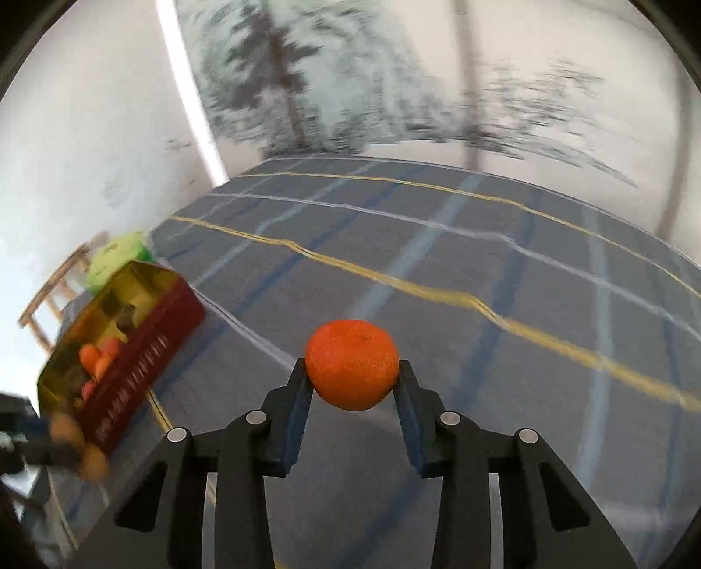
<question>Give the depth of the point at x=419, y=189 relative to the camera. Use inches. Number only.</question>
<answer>14.8</answer>
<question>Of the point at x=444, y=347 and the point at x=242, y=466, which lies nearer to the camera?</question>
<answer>point at x=242, y=466</answer>
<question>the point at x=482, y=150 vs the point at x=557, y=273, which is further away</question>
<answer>point at x=482, y=150</answer>
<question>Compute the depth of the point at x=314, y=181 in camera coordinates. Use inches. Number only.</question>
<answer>18.3</answer>
